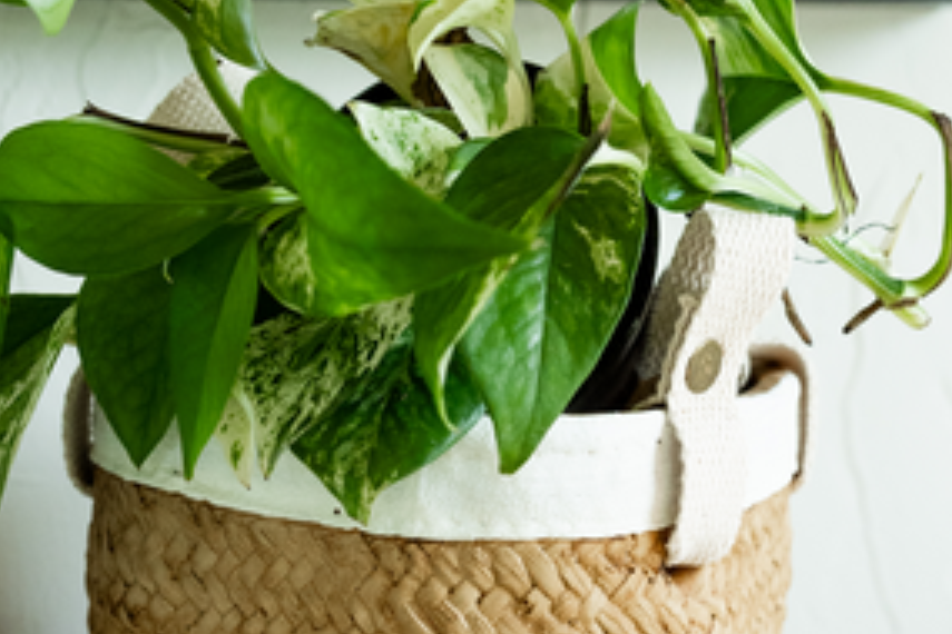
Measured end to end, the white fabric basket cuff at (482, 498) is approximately 6.1 inches.
